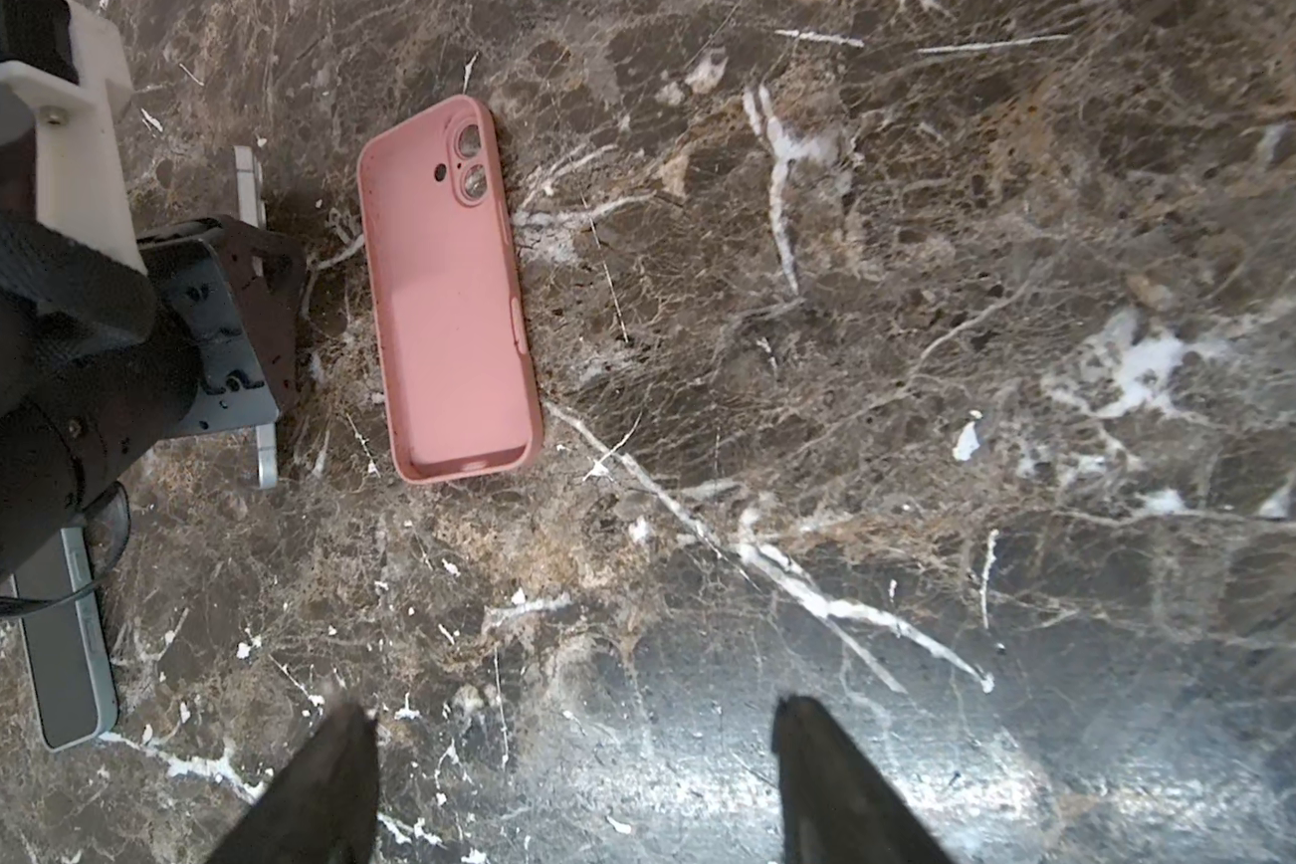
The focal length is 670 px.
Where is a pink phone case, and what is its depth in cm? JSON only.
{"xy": [454, 354], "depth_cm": 29.2}
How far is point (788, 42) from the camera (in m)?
0.233
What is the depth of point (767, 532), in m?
0.230
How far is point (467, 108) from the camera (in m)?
0.289
